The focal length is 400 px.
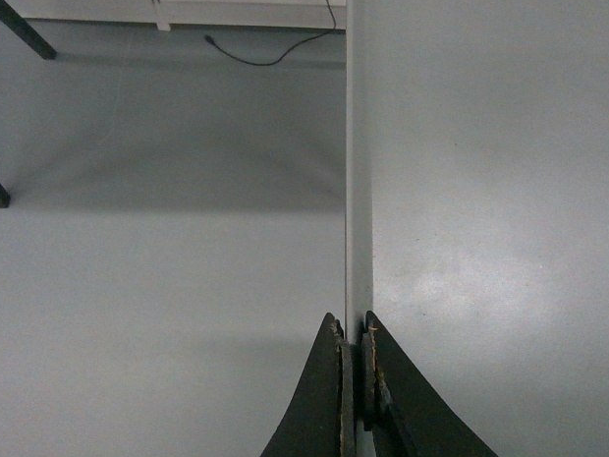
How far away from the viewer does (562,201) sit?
0.122 metres

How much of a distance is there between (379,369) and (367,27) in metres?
0.130

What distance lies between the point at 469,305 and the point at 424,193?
34 mm

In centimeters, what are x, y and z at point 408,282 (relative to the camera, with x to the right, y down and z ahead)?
(2.9, 1.5, 11.0)

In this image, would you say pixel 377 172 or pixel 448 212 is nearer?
pixel 448 212

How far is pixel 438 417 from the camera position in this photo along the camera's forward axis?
0.066 m

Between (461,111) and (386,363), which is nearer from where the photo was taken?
(386,363)

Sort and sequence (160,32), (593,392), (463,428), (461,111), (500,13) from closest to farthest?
(463,428) < (593,392) < (461,111) < (500,13) < (160,32)

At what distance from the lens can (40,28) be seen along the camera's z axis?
4.488ft

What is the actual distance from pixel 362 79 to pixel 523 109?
0.183 ft

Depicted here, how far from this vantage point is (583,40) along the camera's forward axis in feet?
0.483

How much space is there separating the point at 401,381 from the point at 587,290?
0.085 meters

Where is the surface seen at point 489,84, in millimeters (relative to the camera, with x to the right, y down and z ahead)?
(62, -48, 132)

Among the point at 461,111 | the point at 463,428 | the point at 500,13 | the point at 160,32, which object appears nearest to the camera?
the point at 463,428

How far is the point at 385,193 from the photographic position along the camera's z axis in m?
0.128

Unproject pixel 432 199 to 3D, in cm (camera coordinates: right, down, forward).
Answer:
(3.7, -0.9, 11.4)

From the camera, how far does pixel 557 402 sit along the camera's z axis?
0.329 feet

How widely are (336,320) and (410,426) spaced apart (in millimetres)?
27

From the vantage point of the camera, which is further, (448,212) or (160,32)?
(160,32)

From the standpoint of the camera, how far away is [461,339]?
10.4cm

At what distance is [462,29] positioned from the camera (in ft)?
0.470

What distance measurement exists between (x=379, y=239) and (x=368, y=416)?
2.23 inches

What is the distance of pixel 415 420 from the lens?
64mm
